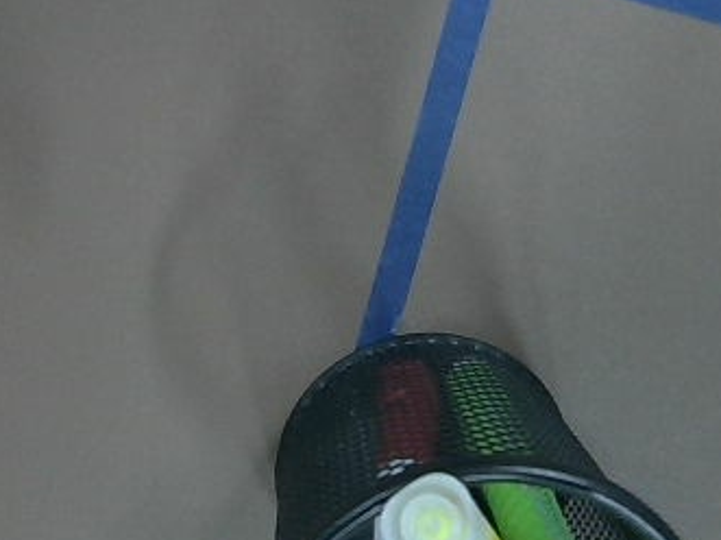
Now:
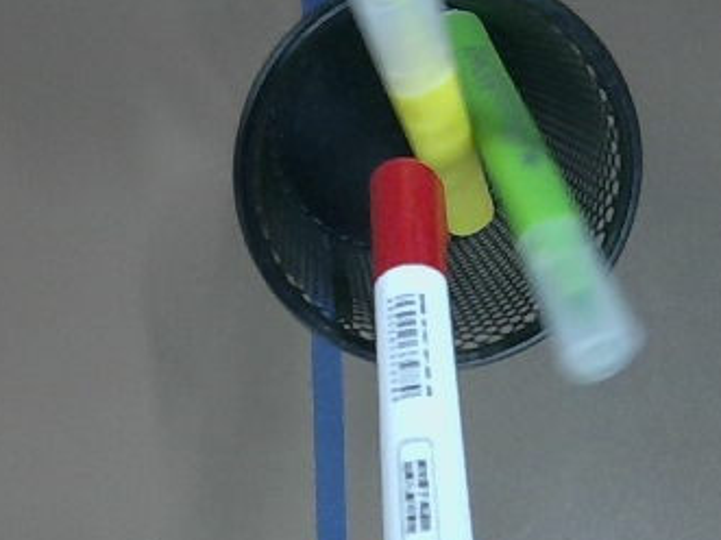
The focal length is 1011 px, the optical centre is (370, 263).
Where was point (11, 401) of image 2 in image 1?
out of view
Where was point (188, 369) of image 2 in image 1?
out of view
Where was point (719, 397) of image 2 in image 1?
out of view
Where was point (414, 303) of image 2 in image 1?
out of view
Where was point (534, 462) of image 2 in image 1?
out of view
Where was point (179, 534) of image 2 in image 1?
out of view
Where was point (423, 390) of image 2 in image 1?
out of view
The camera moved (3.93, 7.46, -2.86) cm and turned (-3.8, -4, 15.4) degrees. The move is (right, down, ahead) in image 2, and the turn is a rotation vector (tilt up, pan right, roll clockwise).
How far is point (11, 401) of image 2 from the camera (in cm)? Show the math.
Same point in image 1: out of view, so can't triangulate
Estimated depth ~ 32.8 cm
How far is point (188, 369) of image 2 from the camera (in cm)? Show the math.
Same point in image 1: out of view, so can't triangulate
Estimated depth ~ 32.9 cm
